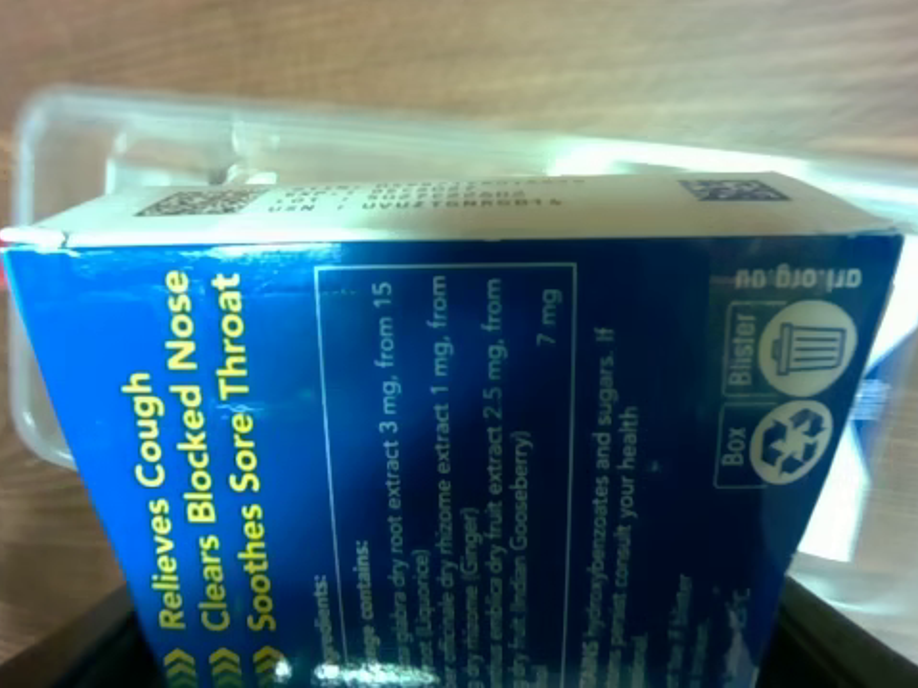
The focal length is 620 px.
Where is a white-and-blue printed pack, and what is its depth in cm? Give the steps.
Location: (453, 407)
Edges: (64, 431), (840, 431)
Apparent span = 840 − 64 = 776 px
Physical span ≈ 7.6 cm
Depth = focal length × physical span ÷ apparent span = 620 × 7.6 ÷ 776 = 6.1 cm
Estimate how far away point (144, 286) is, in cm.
5.5
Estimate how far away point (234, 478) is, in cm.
6.3
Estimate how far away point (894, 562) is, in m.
0.247
